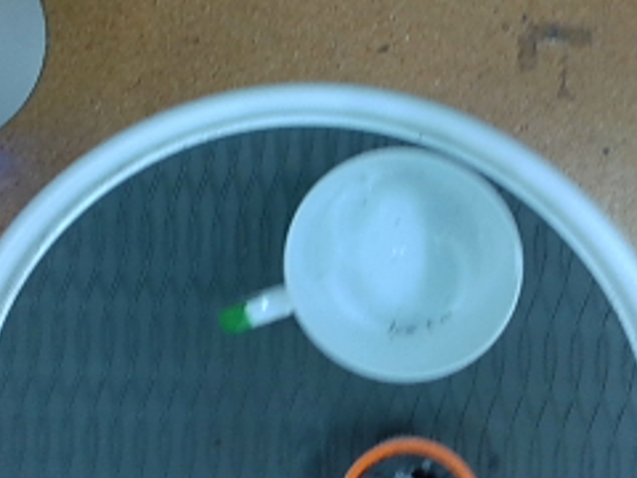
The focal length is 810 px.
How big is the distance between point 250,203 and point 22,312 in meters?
0.105

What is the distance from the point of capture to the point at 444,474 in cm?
28.9

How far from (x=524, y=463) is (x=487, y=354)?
4.5cm

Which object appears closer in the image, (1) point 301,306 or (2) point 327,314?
(1) point 301,306

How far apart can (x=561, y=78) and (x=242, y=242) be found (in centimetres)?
26.4

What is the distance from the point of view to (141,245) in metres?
0.337

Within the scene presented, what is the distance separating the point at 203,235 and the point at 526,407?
0.486 ft

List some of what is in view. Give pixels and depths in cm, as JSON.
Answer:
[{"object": "empty cup", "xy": [404, 266], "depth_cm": 31.8}]

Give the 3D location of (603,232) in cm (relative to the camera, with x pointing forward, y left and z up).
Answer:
(31.3, -11.0, 0.3)

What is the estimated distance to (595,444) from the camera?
0.324 meters

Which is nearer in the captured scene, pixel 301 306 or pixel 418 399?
pixel 301 306

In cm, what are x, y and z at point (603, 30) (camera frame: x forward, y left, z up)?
(49.8, -17.5, 12.8)

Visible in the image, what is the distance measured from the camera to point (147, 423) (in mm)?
338

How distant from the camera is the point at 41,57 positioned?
51.8 centimetres

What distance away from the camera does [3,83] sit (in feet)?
1.619

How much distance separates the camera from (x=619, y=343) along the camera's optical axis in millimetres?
323

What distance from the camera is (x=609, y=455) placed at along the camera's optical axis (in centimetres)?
32.5

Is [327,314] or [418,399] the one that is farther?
[418,399]
